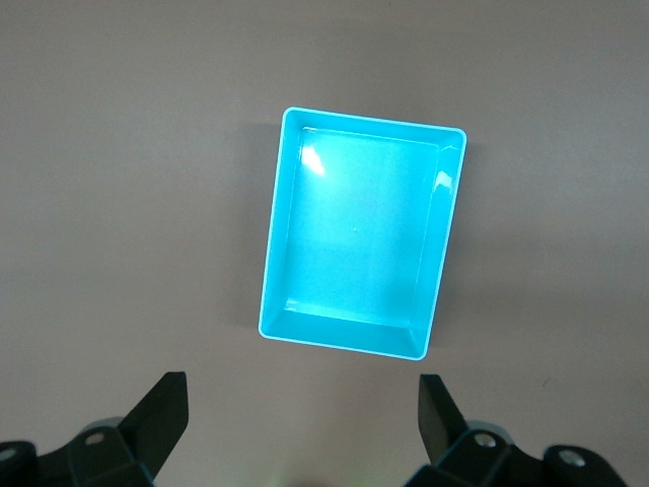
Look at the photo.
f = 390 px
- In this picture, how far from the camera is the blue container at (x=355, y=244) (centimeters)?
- 63.6 centimeters
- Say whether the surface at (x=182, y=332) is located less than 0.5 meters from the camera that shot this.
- nope
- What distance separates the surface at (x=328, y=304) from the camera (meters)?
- 0.655 meters
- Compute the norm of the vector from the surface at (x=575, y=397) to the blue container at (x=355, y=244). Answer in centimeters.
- 45.8 centimeters
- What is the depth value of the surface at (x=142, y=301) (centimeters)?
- 66.7 centimeters
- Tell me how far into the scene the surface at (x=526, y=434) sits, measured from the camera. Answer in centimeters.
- 67.5 centimeters
